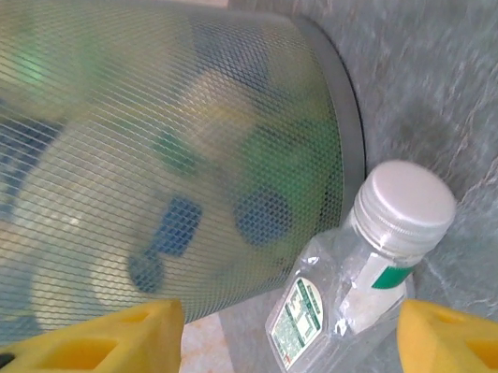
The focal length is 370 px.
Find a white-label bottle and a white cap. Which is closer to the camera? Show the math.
White-label bottle: pixel (349, 282), depth ≈ 17.9 cm
White cap: pixel (403, 209), depth ≈ 14.6 cm
Compare the depths: 14.6 < 17.9
Closer to the camera: white cap
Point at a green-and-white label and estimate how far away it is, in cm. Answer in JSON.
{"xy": [298, 326], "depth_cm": 20.7}
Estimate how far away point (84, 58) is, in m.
0.167
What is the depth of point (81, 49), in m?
0.168
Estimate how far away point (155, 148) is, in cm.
16.8
